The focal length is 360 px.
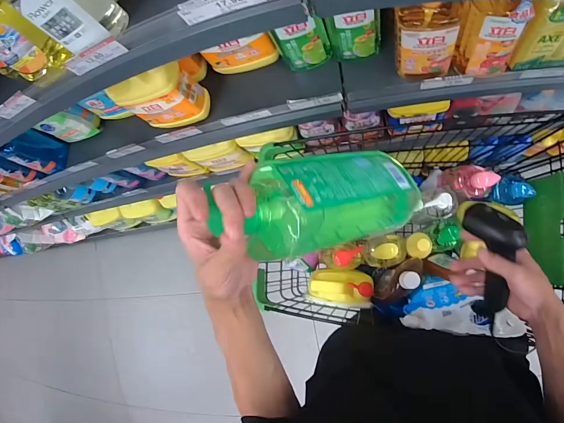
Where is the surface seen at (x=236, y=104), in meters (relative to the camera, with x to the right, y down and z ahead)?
(-0.109, -0.236, 0.792)

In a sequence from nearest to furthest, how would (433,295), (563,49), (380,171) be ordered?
(380,171), (563,49), (433,295)

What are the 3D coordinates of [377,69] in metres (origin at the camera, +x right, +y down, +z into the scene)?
(0.186, -0.292, 0.685)

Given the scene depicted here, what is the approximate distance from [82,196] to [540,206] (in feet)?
4.699

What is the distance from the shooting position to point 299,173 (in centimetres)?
34.3

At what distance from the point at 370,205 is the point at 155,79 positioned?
1.366ft

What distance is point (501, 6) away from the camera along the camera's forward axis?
0.408m

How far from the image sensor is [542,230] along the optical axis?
659 mm

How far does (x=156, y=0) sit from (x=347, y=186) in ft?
1.418

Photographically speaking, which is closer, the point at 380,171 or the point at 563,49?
the point at 380,171

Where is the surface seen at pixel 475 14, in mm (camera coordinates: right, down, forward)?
(269, -296, 420)

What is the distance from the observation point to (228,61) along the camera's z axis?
2.200 ft

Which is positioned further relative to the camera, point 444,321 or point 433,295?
point 433,295

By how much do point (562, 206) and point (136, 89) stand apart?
887 millimetres

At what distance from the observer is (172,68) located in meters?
0.575

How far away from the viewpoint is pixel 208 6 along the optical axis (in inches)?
13.85

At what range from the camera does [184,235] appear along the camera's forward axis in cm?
33.3

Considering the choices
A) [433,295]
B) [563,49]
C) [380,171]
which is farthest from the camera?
[433,295]

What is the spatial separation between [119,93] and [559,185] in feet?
3.010

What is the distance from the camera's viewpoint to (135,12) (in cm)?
49.4

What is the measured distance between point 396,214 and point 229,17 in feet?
1.039

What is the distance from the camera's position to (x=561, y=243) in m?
0.606
